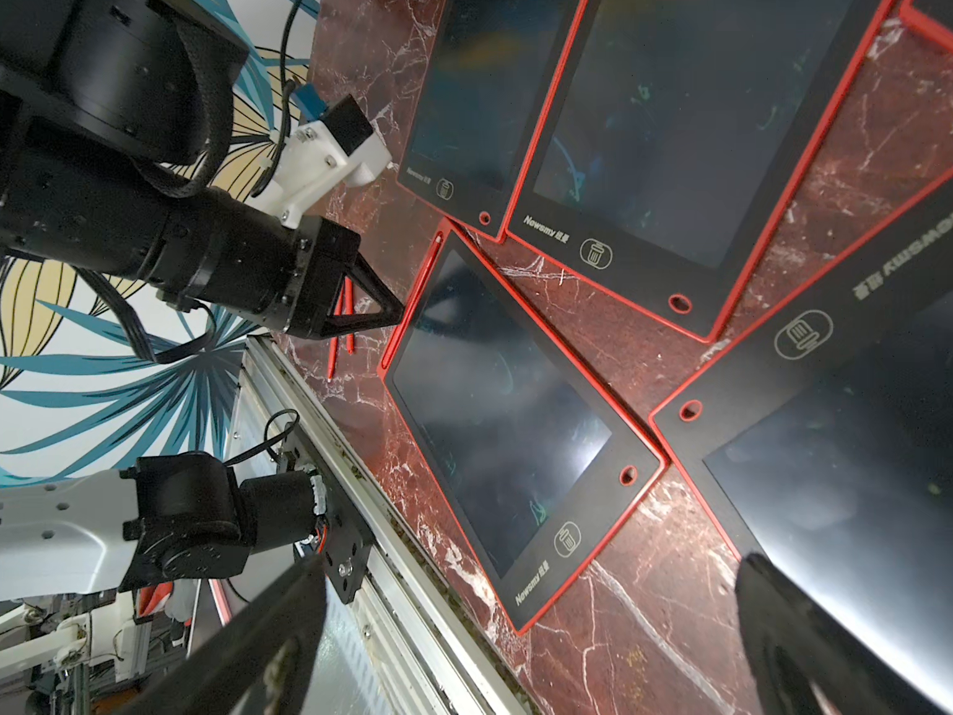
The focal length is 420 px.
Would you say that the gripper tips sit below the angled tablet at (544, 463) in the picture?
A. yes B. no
A
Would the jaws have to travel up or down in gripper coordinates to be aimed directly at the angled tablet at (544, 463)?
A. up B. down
B
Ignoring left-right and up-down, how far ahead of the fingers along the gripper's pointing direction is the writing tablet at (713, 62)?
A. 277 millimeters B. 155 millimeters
B
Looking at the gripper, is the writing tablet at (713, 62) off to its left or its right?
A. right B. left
A
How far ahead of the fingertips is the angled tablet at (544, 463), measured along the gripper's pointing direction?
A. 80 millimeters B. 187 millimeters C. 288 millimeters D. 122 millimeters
D
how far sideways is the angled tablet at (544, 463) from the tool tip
right 8 millimeters
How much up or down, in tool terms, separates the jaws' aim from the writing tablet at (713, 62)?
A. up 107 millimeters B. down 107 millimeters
A
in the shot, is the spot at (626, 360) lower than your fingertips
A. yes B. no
B
